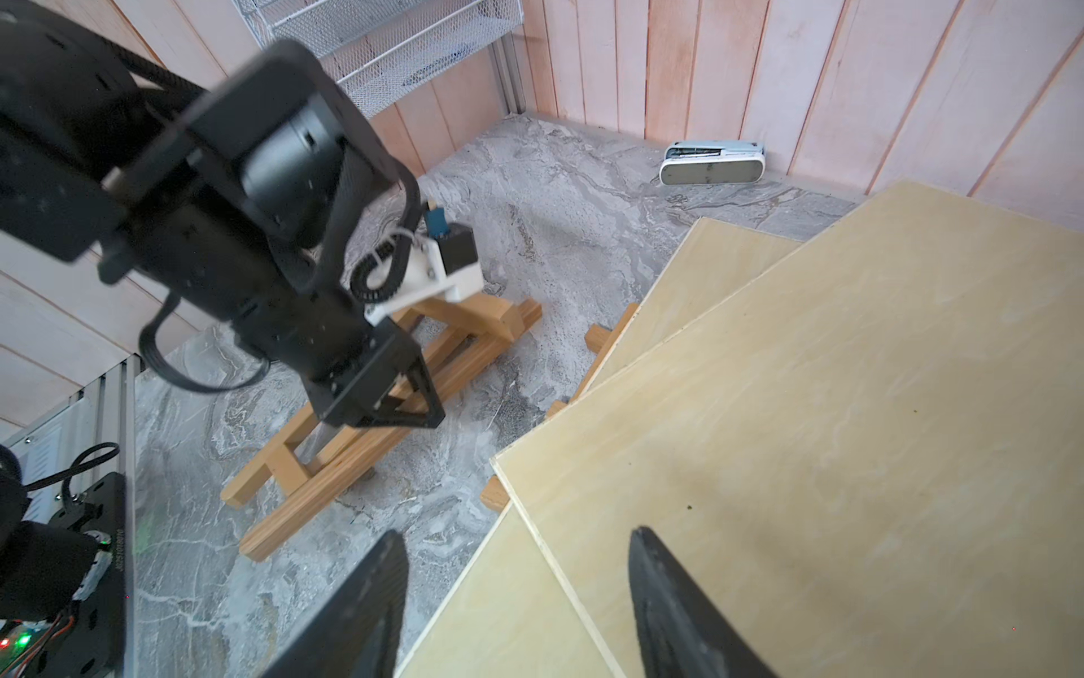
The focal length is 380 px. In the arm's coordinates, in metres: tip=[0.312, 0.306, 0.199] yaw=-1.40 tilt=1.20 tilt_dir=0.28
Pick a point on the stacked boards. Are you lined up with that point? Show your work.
Stacked boards: at (820, 470)
Spot straight below the gripper: (581, 615)
Offset right in the picture ≈ 0.130 m
Offset up in the picture ≈ 0.058 m
Picture right, in the arm's axes = (cos(yaw), sin(yaw)) = (cos(-1.40), sin(-1.40)) = (0.170, -0.985)
Picture up, in the arm's axes = (-sin(yaw), cos(yaw)) = (0.985, 0.170)
Move = offset right * picture right + offset up * picture up = 0.130 * (0.170, -0.985) + 0.058 * (0.985, 0.170) = (0.079, -0.118) m
New position = tip + move = (0.312, 0.306) + (0.079, -0.118) = (0.391, 0.188) m
Length of the move = sqrt(0.079^2 + (-0.118)^2) = 0.142 m
Lined up (within 0.02 m)? 0.142 >= 0.02, so no
